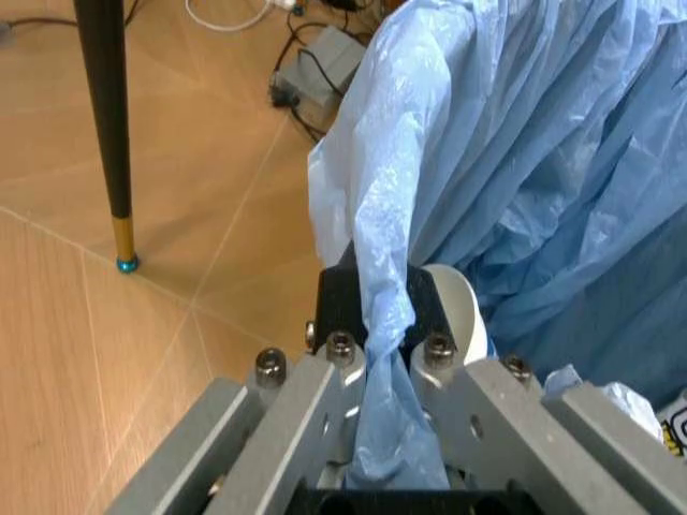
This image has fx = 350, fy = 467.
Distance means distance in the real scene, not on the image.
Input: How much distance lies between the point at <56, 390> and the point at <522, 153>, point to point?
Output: 58.0 centimetres
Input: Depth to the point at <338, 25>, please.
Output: 103.2 centimetres
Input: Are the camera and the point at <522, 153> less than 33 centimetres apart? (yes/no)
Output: Yes
